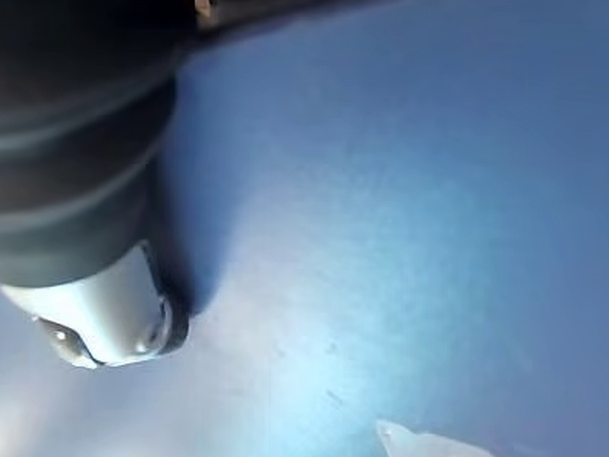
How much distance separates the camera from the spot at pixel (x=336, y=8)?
61 mm

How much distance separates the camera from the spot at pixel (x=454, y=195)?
69 mm

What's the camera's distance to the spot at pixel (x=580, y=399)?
88 mm

